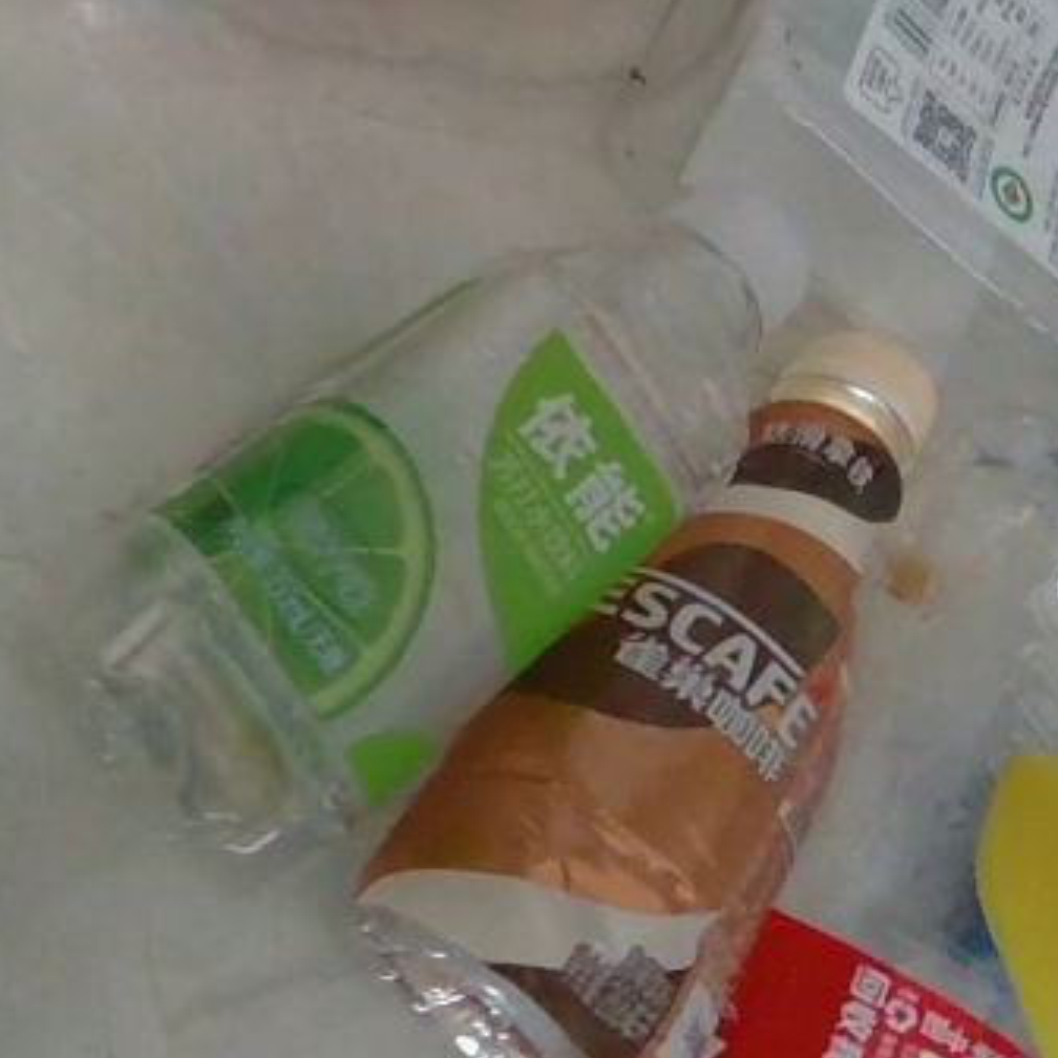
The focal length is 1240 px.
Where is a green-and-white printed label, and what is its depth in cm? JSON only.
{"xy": [401, 587], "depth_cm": 18.6}
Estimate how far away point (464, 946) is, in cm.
18.0
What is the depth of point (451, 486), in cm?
19.3
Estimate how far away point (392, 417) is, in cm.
19.4
